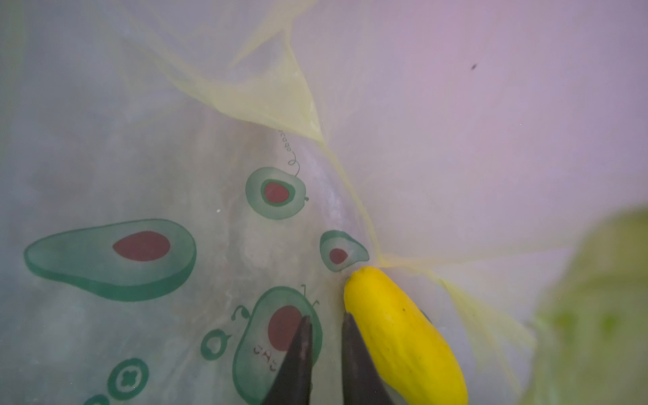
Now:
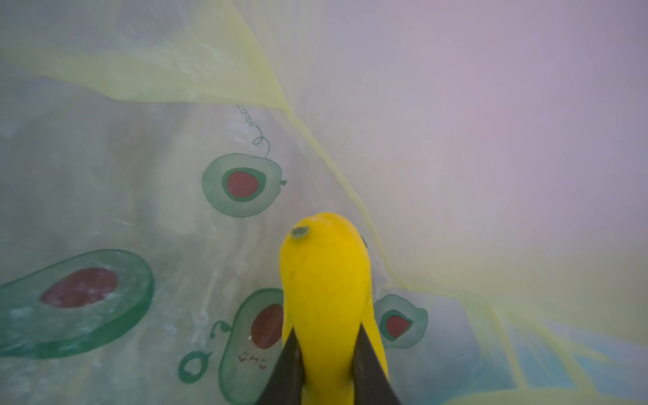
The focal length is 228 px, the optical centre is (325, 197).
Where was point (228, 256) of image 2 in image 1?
[257, 250]
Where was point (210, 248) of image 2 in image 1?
[244, 239]
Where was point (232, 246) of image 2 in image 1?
[261, 242]
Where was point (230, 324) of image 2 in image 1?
[250, 312]
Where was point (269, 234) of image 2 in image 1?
[291, 239]
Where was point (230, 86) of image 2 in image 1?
[276, 117]
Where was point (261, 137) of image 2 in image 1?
[295, 160]
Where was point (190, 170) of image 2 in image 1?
[238, 173]
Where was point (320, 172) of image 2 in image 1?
[338, 197]
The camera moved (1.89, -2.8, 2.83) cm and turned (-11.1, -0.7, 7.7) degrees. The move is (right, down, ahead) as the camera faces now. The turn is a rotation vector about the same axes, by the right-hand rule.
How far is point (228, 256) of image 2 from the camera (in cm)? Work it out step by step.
Match in image 1: (257, 250)
Lens distortion: small
Corrected for the turn = (257, 250) rotated by (11.1, 0.7, -7.7) degrees = (266, 213)
Disparity in y = 213 - 256 = -43 px
Pixels from centre = 213 - 197 = 16 px
Depth = (focal length * move down - pixels from centre * move ahead) / disparity = (228 * (-2.8) - 16 * 2.83) / (-43) = (-638.4 - 45.28) / (-43) = -683.68 / (-43) = 15.9 cm
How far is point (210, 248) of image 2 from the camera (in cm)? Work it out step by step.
Match in image 1: (244, 239)
Lens distortion: small
Corrected for the turn = (244, 239) rotated by (11.1, 0.7, -7.7) degrees = (252, 204)
Disparity in y = 204 - 248 = -44 px
Pixels from centre = 204 - 197 = 7 px
Depth = (focal length * move down - pixels from centre * move ahead) / disparity = (228 * (-2.8) - 7 * 2.83) / (-44) = (-638.4 - 19.81) / (-44) = -658.21 / (-44) = 15.0 cm
